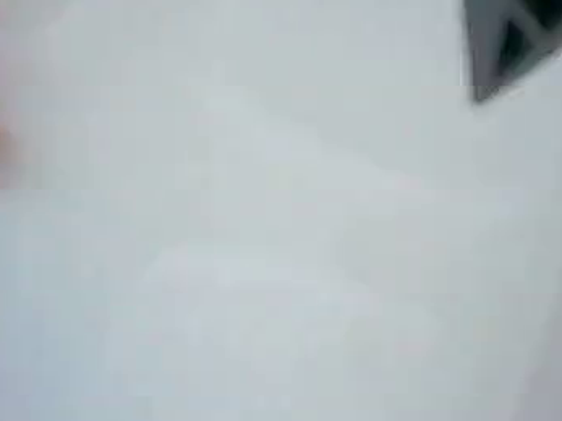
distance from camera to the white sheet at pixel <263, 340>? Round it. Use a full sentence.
Looking through the camera, the white sheet at pixel <263, 340> is about 23 cm away.

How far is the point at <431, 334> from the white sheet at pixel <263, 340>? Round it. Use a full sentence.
The distance separating the point at <431, 334> and the white sheet at pixel <263, 340> is roughly 5 cm.

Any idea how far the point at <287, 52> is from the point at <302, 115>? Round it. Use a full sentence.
The estimated distance from the point at <302, 115> to the point at <287, 52> is 2 cm.

